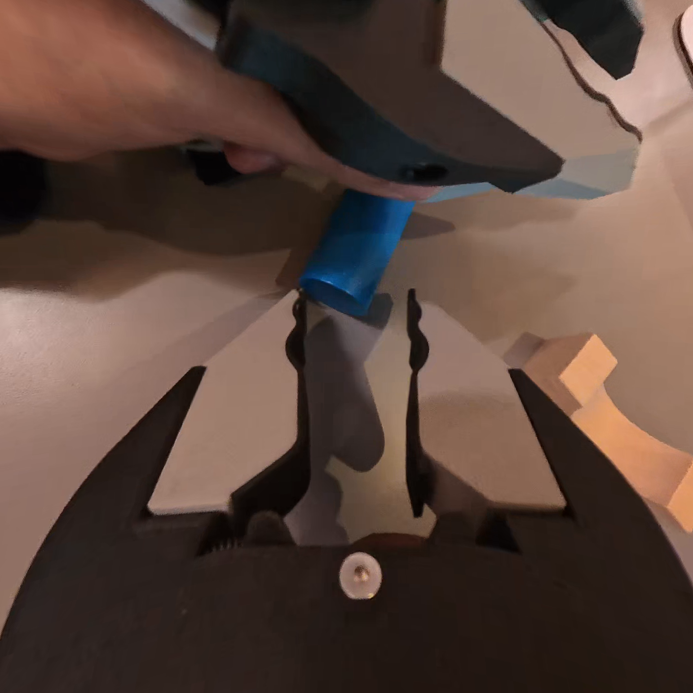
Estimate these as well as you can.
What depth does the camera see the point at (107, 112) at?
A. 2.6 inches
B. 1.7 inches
A.

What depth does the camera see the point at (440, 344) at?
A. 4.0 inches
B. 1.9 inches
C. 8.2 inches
A.

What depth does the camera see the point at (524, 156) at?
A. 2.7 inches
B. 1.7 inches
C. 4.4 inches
A.

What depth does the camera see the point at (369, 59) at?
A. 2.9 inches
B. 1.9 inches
B.

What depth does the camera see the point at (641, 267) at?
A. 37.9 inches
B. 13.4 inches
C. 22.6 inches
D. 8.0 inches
D.

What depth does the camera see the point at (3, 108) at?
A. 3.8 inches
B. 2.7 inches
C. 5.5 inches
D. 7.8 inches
B.

